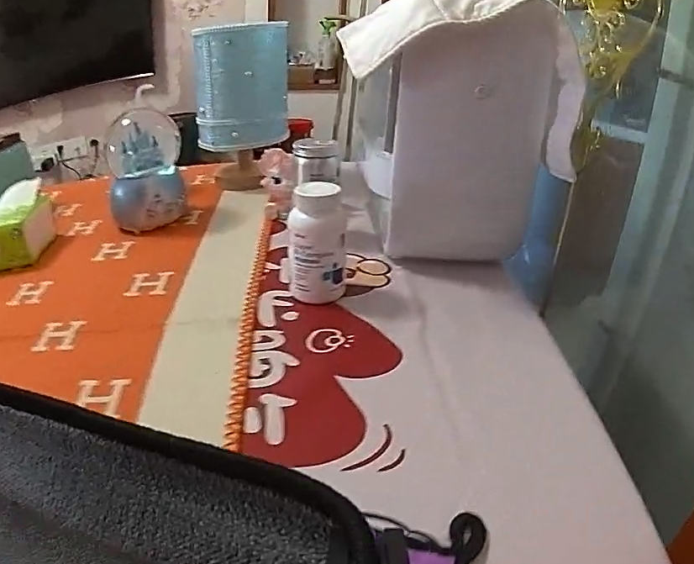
The depth at the point at <213, 408> is 339 mm.
In the comparison between the point at <476, 355> and the point at <604, 348>, the closer to the camera is the point at <476, 355>.
The distance separating the point at <476, 355> and the point at <213, 408> is roughly 210 mm.
The point at <175, 500> has a depth from the camera of 135 mm.
Of the point at <264, 194> and the point at <193, 466>, the more distant from the viewpoint is the point at <264, 194>.
distance from the point at <604, 348> to the point at <264, 194> is roughly 507 mm
Measured in 3D, the distance from the point at <175, 500> to the point at <61, 355> is 324 mm.
From where the picture was taken, the point at <61, 355> is about 394 mm away.
